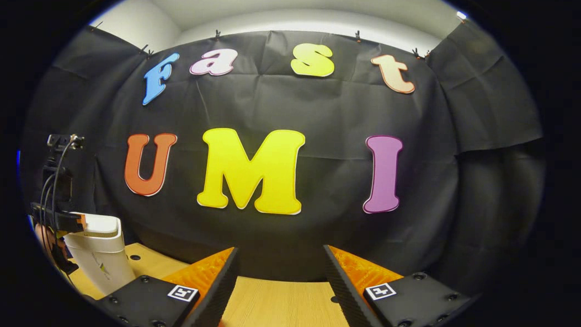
- What depth does the camera see pixel (197, 202) at?
- 51.9 cm
- need distance pixel (188, 126) to pixel (259, 130)
- 28.3 cm
- Measure how far pixel (197, 202) and pixel (320, 208) are from each other.
- 40.7 cm
- How far back from the lens is pixel (188, 126)?
- 56.7 cm
- I'd like the distance from the camera to pixel (320, 208).
- 52.0 cm
